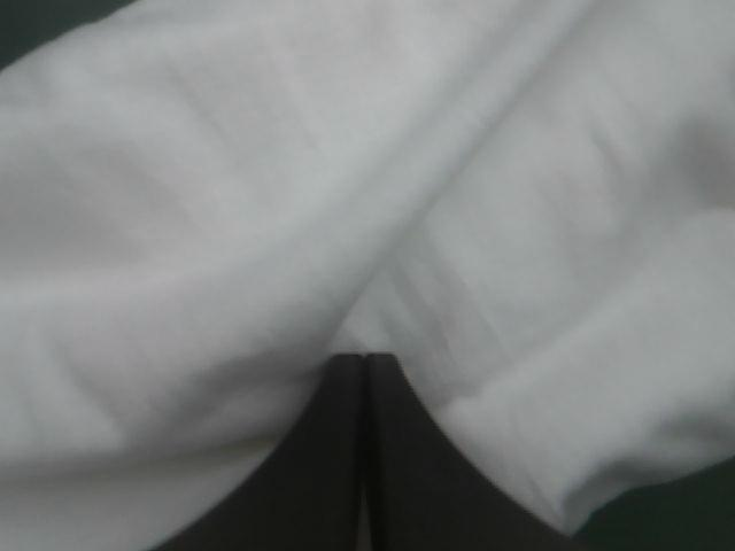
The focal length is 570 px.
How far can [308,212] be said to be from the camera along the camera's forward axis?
0.384 ft

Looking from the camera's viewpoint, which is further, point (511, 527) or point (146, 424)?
point (146, 424)

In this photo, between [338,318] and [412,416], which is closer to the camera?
[412,416]

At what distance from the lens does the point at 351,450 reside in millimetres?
82

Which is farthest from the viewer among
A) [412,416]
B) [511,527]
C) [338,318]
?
[338,318]

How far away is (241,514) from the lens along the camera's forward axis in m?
0.065

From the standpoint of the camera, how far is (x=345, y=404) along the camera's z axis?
3.68 inches

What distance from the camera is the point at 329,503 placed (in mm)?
67

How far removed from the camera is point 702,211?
0.438ft

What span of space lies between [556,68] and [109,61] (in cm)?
9.7

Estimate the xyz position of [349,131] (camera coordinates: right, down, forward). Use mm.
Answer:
(-3, -25, 122)

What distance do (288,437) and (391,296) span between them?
44mm

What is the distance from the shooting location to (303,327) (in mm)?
113

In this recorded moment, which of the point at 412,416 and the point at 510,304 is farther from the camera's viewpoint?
the point at 510,304

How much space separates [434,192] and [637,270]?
2.01 inches

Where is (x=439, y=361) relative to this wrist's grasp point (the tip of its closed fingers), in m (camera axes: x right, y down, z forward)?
(0.015, -0.007, 0.000)

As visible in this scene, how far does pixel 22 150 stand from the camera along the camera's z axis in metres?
0.109

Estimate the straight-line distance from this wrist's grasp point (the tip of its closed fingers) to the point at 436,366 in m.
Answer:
0.015

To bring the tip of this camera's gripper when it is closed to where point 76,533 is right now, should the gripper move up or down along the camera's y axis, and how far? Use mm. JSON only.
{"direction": "down", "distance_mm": 24}

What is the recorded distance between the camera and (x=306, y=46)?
12.2cm

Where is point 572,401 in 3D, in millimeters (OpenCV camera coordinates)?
(45, 33, 122)

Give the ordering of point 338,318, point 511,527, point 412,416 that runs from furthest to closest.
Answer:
point 338,318
point 412,416
point 511,527

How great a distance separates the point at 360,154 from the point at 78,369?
69mm

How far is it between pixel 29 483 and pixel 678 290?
14.2 cm

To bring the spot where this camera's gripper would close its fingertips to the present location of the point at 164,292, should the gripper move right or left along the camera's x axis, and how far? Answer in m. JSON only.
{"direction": "left", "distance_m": 0.040}

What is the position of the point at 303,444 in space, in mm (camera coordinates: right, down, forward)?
(-8, 28, 82)

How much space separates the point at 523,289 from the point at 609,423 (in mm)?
33
